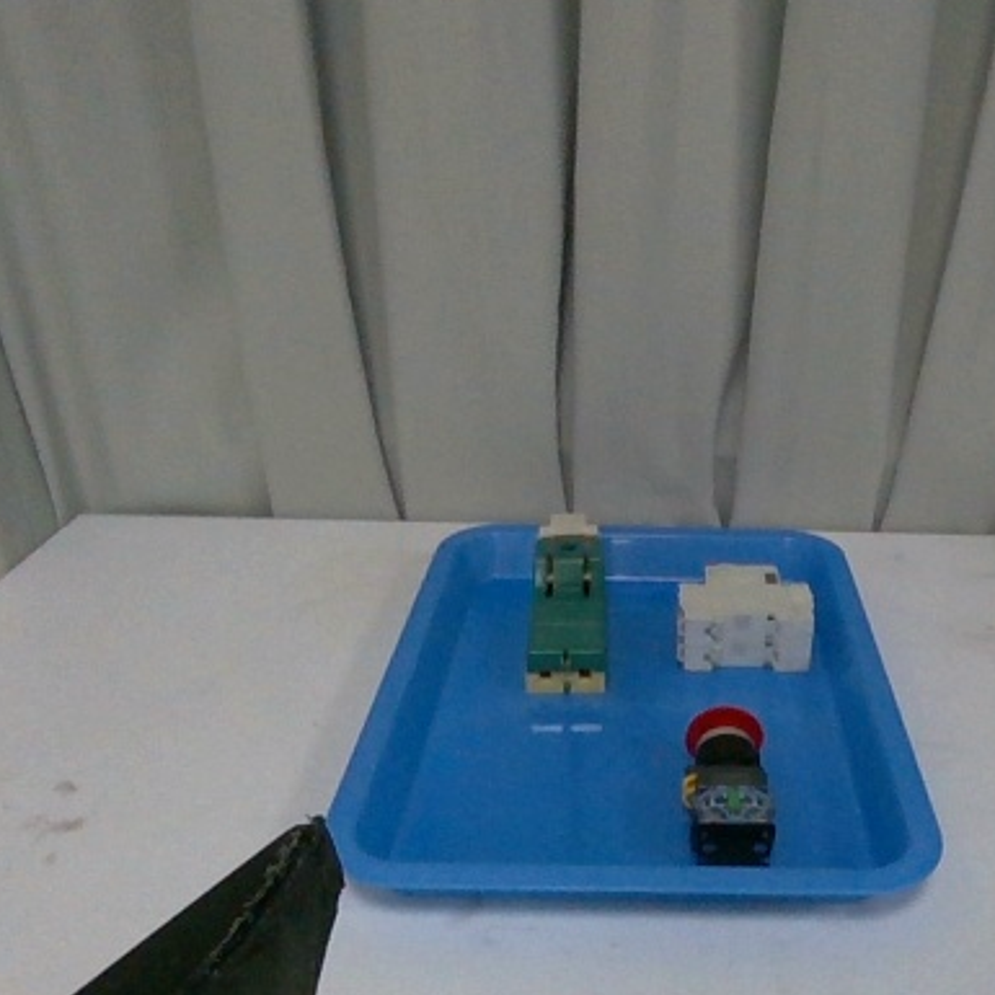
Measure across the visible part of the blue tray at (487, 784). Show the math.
Real span ≈ 25.7 cm
Edge pixels: (372, 707), (897, 717)
Span in the image = √((897 - 372)² + (717 - 707)²) = 525 px
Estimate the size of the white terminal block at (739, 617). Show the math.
Real span ≈ 7.6 cm
Edge pixels: (678, 617), (812, 617)
Span in the image = 812 - 678 = 134 px
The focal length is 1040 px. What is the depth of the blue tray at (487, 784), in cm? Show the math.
Distance = focal length · real span / span in the image = 1040 · 25.7 / 525 = 50.9 cm
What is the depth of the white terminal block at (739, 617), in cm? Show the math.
Distance = focal length · real span / span in the image = 1040 · 7.6 / 134 = 59.0 cm
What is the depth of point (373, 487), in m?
0.726
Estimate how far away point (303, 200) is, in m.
0.616
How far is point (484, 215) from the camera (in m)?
0.615
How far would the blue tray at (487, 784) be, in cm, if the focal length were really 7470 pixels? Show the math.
Distance = focal length · real span / span in the image = 7470 · 25.7 / 525 = 365.7 cm
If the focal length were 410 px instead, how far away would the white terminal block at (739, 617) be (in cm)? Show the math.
Distance = focal length · real span / span in the image = 410 · 7.6 / 134 = 23.3 cm
